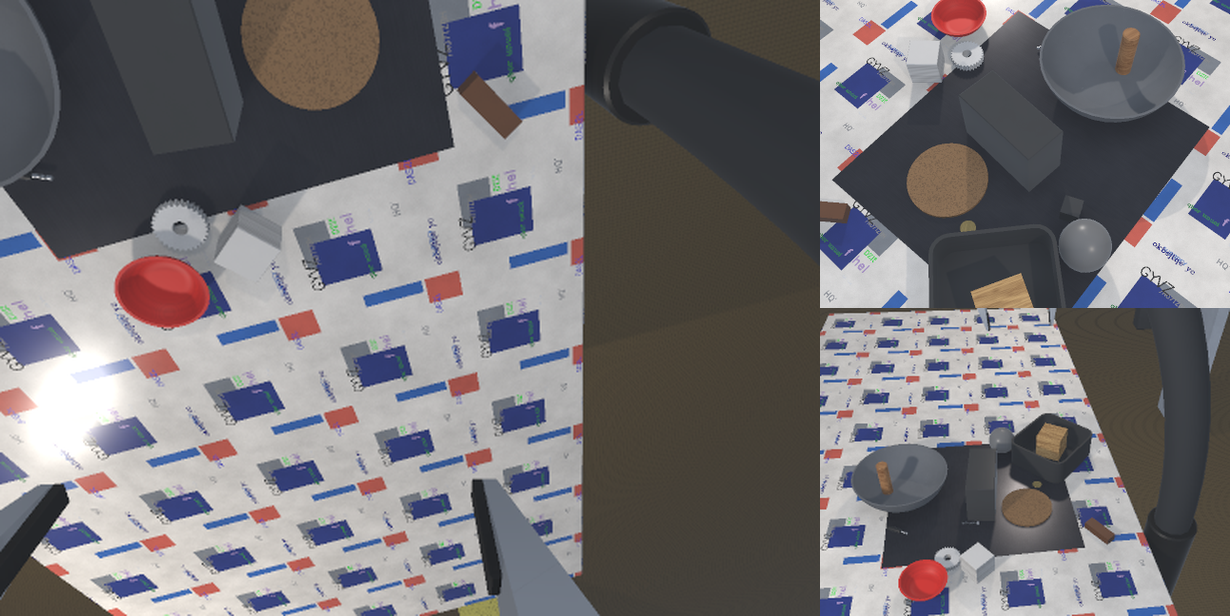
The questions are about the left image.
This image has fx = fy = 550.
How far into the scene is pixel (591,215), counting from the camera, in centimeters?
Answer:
133.9 centimeters
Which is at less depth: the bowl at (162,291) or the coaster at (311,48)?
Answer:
the coaster
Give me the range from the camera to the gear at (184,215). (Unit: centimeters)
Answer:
45.6 centimeters
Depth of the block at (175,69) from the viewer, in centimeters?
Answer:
32.2 centimeters
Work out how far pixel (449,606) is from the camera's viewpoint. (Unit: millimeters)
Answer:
1038 millimeters
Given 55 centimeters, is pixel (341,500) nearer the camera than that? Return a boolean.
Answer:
false
